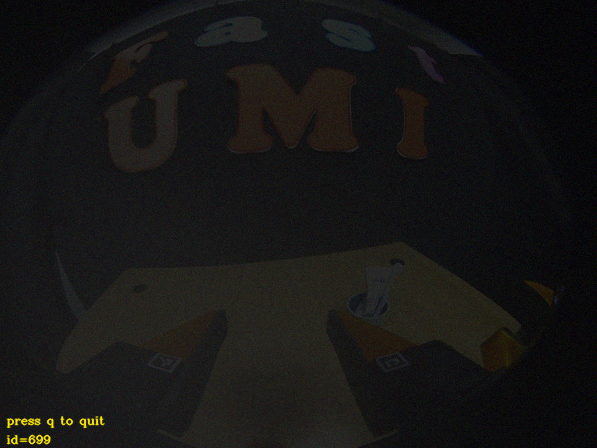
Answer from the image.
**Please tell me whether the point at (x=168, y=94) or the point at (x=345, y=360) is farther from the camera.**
Between the point at (x=168, y=94) and the point at (x=345, y=360), the more distant from the lens is the point at (x=168, y=94).

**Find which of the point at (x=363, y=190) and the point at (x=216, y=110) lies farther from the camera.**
Measured from the camera, the farther of the point at (x=363, y=190) and the point at (x=216, y=110) is the point at (x=363, y=190).

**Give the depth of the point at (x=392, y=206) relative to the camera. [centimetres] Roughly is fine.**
The point at (x=392, y=206) has a depth from the camera of 59 cm.

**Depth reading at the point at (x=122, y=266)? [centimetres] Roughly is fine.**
The camera sees the point at (x=122, y=266) at a depth of 46 cm.

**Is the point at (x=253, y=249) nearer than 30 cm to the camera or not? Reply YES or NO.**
NO

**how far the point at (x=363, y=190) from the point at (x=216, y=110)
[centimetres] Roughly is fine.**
As the crow flies, the point at (x=363, y=190) to the point at (x=216, y=110) is 47 cm.

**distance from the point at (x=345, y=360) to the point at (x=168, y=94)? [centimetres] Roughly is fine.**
In the real scene, the point at (x=345, y=360) and the point at (x=168, y=94) are separated by 62 cm, point to point.

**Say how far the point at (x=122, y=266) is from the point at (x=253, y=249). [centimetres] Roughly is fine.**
The Euclidean distance from the point at (x=122, y=266) to the point at (x=253, y=249) measures 47 cm.

